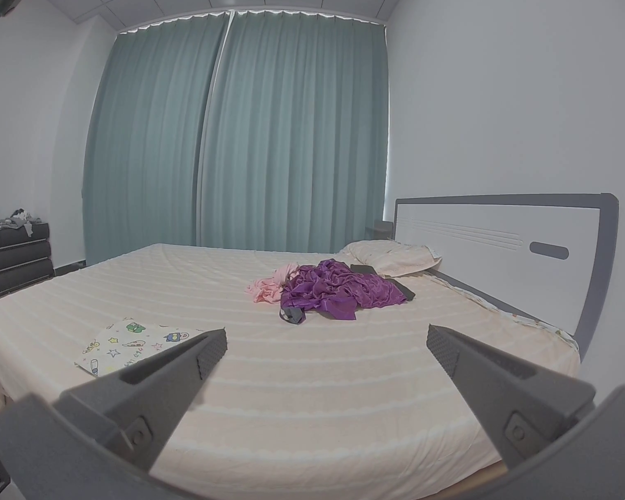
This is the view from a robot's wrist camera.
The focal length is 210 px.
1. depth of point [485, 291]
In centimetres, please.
Roughly 75.3 centimetres.
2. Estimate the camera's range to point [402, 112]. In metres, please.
Around 1.508 metres.
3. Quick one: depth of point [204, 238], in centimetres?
It's about 188.1 centimetres away.
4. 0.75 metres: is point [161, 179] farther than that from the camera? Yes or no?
yes
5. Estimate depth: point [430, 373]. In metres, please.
Depth: 0.414 metres.
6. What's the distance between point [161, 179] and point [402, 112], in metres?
It's about 2.318 metres.
